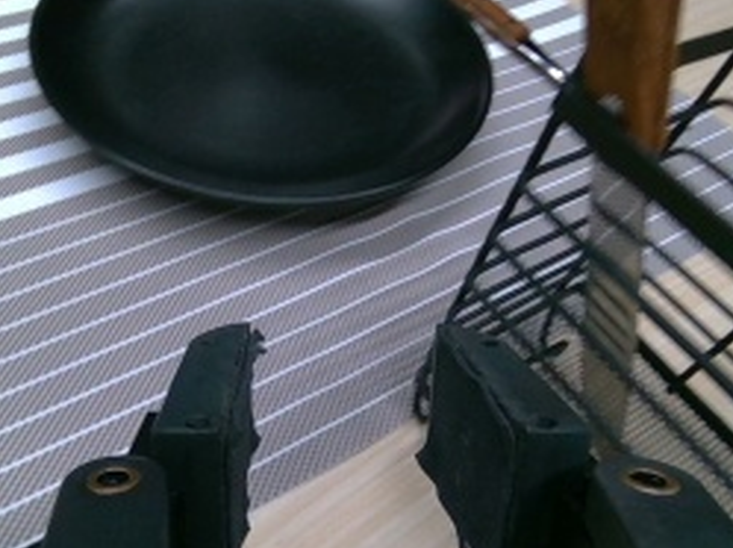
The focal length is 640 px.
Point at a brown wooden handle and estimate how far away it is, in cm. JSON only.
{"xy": [631, 22], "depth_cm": 10.5}
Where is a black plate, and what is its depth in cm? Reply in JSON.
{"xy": [284, 101], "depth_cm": 30.1}
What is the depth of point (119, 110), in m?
0.28
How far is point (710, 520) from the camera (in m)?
0.06
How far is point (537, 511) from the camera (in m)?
0.08
